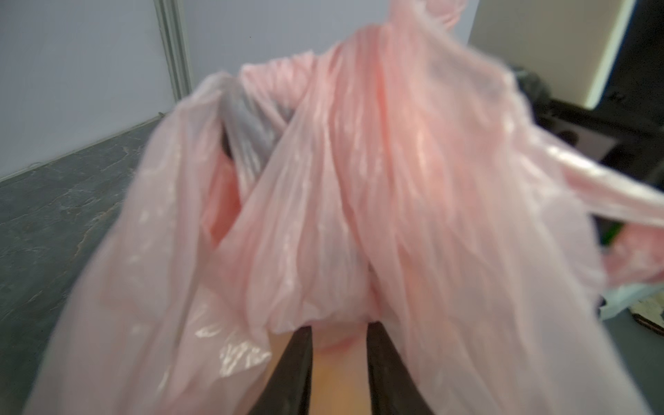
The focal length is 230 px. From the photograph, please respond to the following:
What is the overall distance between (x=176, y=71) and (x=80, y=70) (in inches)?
7.38

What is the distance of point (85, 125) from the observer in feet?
1.45

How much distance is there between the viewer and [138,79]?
50.6cm

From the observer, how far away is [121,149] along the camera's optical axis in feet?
1.46

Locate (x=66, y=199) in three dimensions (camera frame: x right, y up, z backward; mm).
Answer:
(-400, 7, -347)

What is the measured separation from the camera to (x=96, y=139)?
1.494ft

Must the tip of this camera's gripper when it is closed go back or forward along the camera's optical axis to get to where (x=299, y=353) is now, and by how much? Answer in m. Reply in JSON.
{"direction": "back", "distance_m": 0.018}

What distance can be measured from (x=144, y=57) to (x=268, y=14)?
0.29 metres

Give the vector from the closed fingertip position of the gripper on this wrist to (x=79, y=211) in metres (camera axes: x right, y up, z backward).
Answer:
(-0.373, 0.042, -0.243)

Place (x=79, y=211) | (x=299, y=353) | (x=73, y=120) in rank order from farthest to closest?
1. (x=73, y=120)
2. (x=79, y=211)
3. (x=299, y=353)

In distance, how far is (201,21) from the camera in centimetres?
51.6

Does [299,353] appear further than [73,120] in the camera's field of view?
No

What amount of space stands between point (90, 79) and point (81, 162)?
15.1 centimetres

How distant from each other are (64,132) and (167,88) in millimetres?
229

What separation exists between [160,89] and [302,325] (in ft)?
2.26

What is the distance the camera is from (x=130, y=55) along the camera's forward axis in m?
0.48

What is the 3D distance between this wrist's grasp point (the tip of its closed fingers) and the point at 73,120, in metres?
0.61

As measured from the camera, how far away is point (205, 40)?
533 millimetres

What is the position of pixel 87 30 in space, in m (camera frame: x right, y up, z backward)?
(-0.434, 0.285, -0.408)

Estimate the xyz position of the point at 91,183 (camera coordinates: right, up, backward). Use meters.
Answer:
(-0.395, 0.031, -0.376)

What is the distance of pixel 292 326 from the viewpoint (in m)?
0.10

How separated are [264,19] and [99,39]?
0.30m

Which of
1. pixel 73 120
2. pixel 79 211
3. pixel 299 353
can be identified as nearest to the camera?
pixel 299 353

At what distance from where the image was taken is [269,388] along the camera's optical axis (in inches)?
2.50
